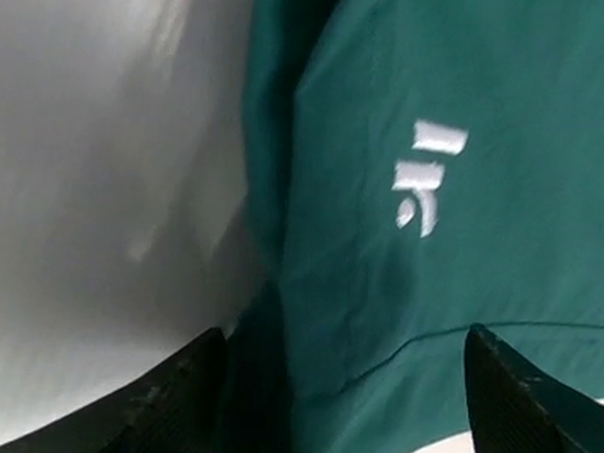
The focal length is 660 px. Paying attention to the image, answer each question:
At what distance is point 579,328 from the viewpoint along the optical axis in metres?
0.236

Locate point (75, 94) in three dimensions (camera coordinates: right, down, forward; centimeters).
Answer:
(-3.6, -2.1, 10.8)

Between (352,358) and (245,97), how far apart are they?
6.6 cm

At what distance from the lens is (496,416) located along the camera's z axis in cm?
10.7

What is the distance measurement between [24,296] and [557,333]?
179mm

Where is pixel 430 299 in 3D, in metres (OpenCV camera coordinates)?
(0.034, 0.020, 0.175)

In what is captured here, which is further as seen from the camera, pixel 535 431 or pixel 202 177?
pixel 202 177

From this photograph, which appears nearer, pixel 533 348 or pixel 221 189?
pixel 221 189

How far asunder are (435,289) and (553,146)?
0.180 feet

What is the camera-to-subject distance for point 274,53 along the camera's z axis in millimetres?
120

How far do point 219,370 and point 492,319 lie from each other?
9.7 cm

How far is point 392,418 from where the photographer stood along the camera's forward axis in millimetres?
182

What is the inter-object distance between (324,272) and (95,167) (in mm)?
52

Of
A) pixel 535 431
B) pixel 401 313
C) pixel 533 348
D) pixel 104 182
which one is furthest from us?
pixel 533 348

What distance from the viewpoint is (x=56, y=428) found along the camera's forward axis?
8.9cm

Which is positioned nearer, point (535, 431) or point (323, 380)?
point (535, 431)

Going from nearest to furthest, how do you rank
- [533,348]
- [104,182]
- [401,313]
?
[104,182], [401,313], [533,348]

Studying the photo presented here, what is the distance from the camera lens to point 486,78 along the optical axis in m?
0.158

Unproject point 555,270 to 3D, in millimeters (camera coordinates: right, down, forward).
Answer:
(83, 14, 209)

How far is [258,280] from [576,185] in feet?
0.358

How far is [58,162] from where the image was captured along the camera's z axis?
0.112m

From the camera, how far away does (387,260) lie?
0.157 meters

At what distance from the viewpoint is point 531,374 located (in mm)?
104
